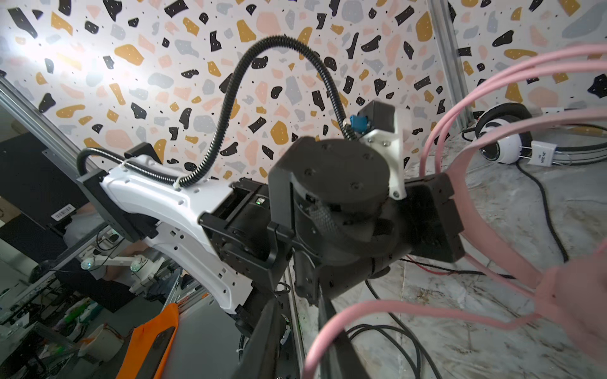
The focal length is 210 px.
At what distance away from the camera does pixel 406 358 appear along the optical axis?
324 mm

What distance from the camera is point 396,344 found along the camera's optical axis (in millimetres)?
346

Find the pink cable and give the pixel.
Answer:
[364, 308]

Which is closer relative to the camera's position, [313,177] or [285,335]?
[313,177]

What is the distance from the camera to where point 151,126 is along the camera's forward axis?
59.5cm

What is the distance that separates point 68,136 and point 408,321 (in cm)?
89.6

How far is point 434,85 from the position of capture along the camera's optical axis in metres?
0.673

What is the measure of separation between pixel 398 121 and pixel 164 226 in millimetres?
345

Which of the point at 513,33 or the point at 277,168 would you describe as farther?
the point at 513,33

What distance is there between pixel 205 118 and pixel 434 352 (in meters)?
0.694

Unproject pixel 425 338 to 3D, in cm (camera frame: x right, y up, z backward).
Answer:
(19.7, -22.1, -33.3)

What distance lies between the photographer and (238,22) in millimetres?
556

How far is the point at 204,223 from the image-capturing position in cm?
19.0

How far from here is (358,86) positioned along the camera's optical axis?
646mm

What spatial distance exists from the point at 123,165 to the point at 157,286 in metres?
1.242

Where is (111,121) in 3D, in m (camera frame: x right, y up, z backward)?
(-0.507, 0.167, -0.575)

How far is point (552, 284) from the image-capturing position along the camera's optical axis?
0.548ft

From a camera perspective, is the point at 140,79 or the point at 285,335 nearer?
the point at 285,335
